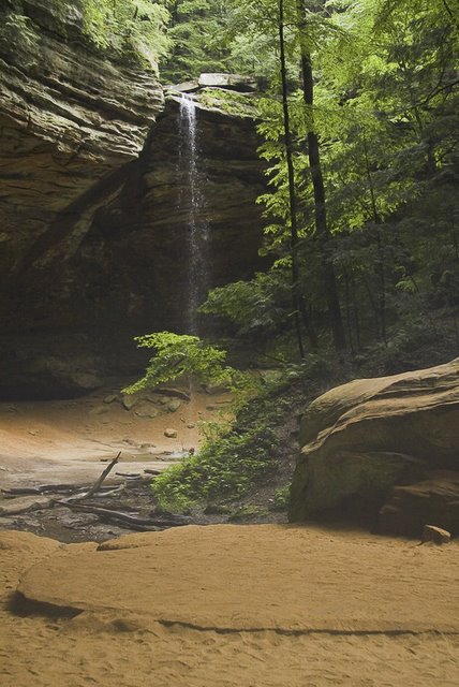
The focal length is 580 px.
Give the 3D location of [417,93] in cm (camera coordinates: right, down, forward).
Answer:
(329, -435, 1006)

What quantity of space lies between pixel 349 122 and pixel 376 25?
1583 mm

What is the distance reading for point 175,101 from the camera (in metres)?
16.0

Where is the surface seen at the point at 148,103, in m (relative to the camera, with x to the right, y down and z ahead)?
(-2.05, -6.06, 14.56)

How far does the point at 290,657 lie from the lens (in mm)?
3389

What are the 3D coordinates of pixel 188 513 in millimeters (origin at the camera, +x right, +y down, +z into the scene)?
(-607, 2501, 8477)

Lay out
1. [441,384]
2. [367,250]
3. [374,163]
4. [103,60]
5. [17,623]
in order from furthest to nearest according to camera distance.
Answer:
[103,60], [374,163], [367,250], [441,384], [17,623]

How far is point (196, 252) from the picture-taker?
19.7m

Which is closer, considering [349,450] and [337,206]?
[349,450]

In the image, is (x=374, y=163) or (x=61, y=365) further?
(x=61, y=365)

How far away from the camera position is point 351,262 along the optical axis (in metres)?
9.64

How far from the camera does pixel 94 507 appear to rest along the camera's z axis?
28.5 feet

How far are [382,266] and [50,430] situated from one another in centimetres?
1128

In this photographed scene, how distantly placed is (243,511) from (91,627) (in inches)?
164

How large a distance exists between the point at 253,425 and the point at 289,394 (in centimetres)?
82

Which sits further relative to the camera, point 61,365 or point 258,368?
point 61,365

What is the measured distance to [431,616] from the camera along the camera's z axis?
145 inches

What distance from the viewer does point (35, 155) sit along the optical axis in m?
13.1

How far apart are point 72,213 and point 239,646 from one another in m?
15.0

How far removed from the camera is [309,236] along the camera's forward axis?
33.3ft

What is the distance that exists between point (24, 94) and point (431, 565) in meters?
11.6

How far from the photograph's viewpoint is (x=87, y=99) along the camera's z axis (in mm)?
13328

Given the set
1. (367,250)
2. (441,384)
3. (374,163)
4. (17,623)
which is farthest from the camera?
(374,163)
